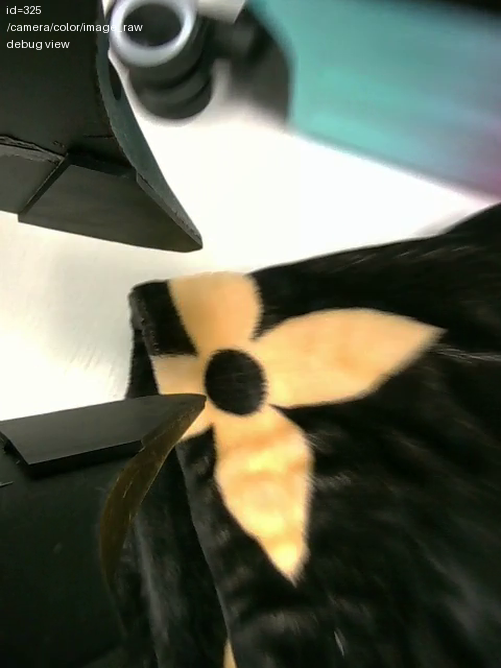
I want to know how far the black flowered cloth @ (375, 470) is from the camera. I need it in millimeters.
163 mm
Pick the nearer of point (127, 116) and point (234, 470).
Point (127, 116)
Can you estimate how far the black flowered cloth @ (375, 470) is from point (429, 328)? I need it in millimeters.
62 mm
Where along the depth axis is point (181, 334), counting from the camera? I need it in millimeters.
185 mm
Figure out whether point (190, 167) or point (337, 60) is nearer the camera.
Point (337, 60)
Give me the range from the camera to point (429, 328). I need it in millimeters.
171 mm
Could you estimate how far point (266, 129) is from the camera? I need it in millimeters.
250 mm
